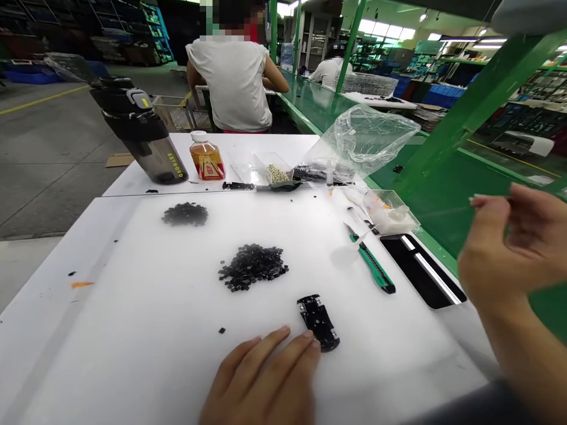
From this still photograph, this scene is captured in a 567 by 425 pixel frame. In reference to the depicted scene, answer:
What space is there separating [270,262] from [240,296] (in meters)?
0.065

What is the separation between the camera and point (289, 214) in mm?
356

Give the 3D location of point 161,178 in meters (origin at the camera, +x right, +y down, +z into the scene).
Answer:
(-0.275, -0.103, 0.444)

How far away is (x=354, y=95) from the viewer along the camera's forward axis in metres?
1.581

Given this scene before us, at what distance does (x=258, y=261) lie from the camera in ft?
0.898

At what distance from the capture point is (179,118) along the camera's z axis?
2.199 metres

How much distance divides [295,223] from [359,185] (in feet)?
0.841

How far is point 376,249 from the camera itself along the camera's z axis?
29.6 cm

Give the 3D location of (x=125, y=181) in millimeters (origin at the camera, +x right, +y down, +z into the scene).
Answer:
(-364, -96, 459)

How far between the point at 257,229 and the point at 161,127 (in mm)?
310

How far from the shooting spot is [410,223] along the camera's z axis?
1.077 feet

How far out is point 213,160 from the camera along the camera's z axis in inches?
16.71

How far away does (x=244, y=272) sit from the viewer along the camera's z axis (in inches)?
10.35

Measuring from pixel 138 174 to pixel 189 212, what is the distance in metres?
0.257

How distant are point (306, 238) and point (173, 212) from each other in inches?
9.80

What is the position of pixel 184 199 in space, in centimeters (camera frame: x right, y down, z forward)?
(-19.1, -3.5, 37.8)

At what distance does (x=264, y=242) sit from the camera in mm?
305
